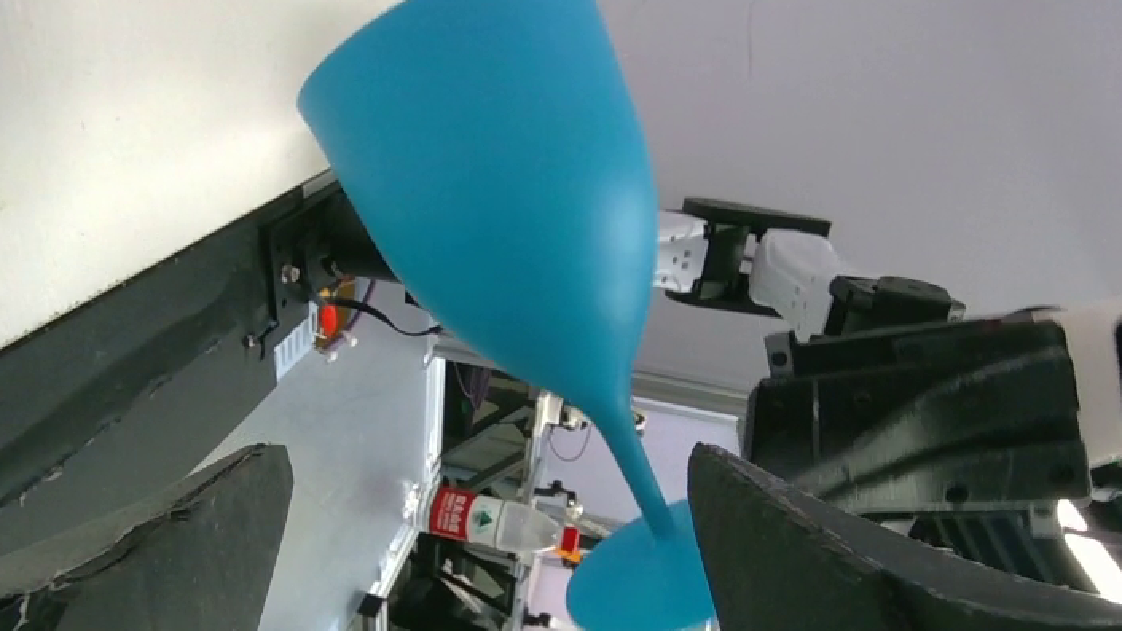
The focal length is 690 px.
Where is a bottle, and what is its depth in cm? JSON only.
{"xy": [474, 518], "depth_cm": 89.4}
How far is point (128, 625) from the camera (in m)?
0.085
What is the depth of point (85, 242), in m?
0.300
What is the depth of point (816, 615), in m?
0.088
